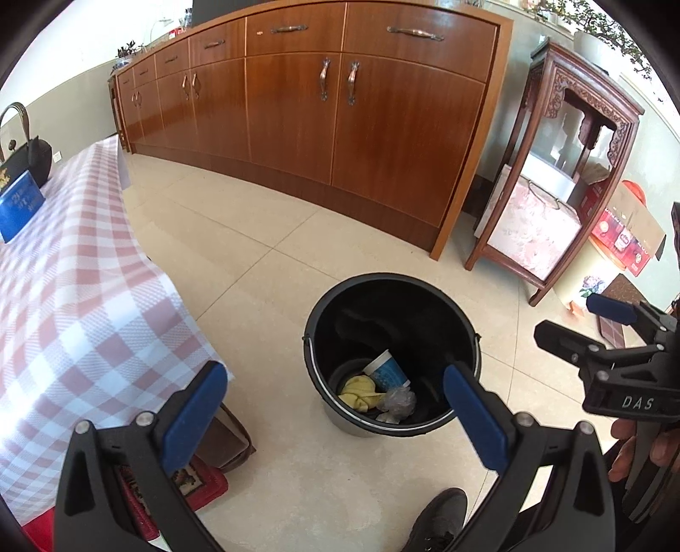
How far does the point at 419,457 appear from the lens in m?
0.424

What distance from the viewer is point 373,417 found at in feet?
1.520

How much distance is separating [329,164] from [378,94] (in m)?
0.289

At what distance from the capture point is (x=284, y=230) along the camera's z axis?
82.3 cm

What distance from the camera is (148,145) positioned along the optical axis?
124.9cm

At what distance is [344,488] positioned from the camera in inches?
15.04

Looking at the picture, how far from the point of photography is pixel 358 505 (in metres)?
0.360

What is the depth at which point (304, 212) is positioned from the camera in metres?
0.898

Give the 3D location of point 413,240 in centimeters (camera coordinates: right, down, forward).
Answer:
(26.5, -15.9, 81.0)

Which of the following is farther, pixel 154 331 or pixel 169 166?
pixel 169 166

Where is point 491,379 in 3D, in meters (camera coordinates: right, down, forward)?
(0.398, 0.226, 0.537)

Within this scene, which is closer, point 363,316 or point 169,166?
point 363,316

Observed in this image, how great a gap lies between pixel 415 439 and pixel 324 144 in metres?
0.832

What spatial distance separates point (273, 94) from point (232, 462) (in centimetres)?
98.1

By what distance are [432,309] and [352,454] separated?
1.027 ft

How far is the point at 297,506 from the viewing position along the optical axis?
35.2 centimetres

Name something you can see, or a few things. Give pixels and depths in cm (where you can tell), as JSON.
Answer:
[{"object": "blue box", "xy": [19, 204]}, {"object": "black bucket", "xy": [323, 323], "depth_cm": 36.0}, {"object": "carved stand", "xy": [565, 178]}, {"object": "black kettle", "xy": [34, 157]}, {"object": "blue-and-white paper cup", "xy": [385, 374], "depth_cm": 48.0}, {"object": "shoe", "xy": [438, 522]}]

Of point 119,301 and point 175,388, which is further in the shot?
point 175,388
